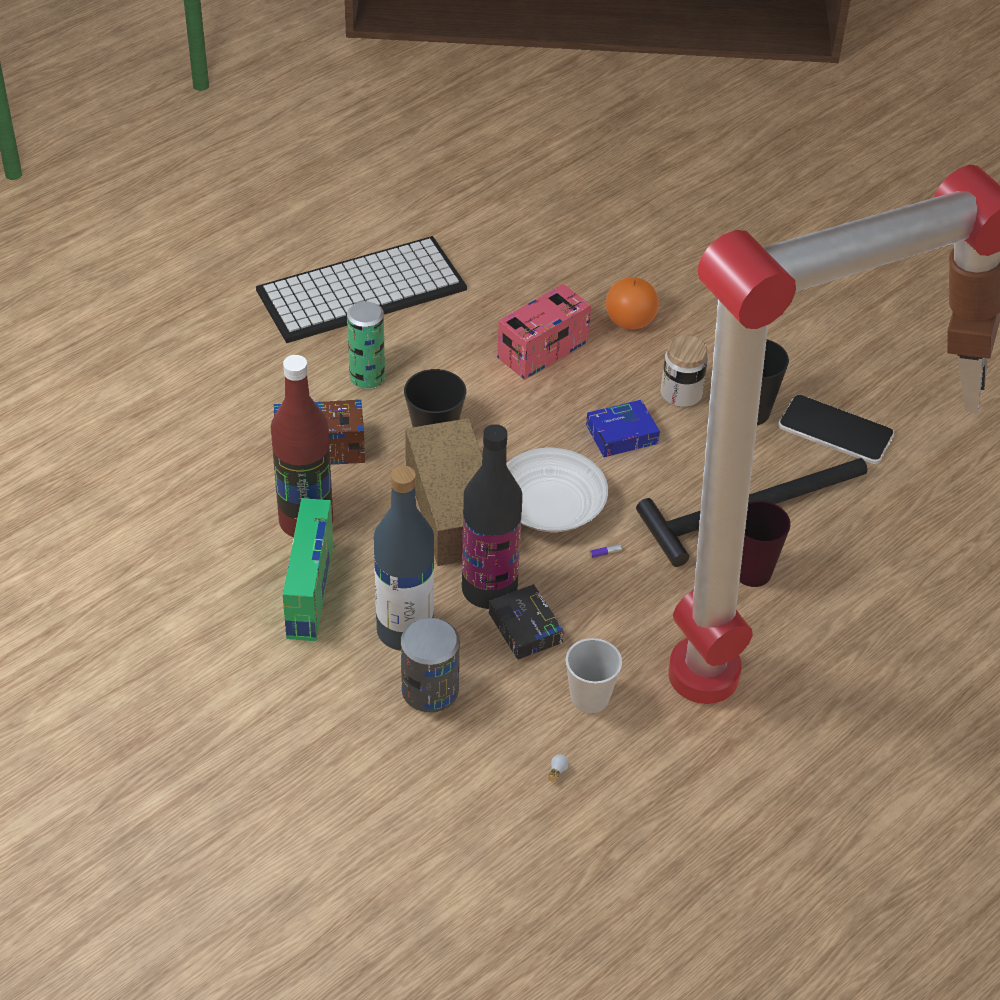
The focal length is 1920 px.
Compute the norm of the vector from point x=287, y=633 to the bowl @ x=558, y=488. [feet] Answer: 1.5 feet
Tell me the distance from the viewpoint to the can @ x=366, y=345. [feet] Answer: 9.1 feet
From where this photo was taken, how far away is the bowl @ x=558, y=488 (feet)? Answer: 9.0 feet
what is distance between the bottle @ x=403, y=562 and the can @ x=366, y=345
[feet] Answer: 1.6 feet
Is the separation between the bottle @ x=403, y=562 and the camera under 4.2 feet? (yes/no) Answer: No
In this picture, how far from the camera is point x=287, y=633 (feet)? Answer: 8.3 feet
